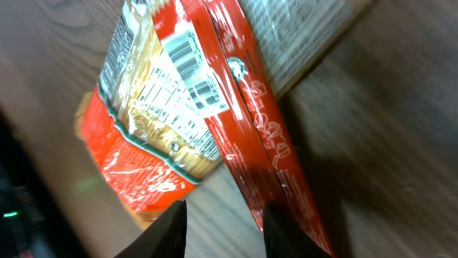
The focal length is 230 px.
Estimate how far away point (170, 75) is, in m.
0.093
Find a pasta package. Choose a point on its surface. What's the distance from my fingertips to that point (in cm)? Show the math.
Where the fingertips would meet: pixel (226, 213), depth ≈ 9.5 cm
Pasta package: pixel (205, 36), depth ≈ 7.9 cm
Ahead = object depth - fingertip depth = 7.9 - 9.5 = -1.6 cm
Right of the fingertips ≈ -0.7 cm
Down from the fingertips ≈ -6.6 cm
Distance = sqrt(ahead^2 + right^2 + down^2) = sqrt((-1.6)^2 + (-0.7)^2 + (-6.6)^2) = 6.8 cm
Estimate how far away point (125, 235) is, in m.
0.196
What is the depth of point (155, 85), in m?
0.097
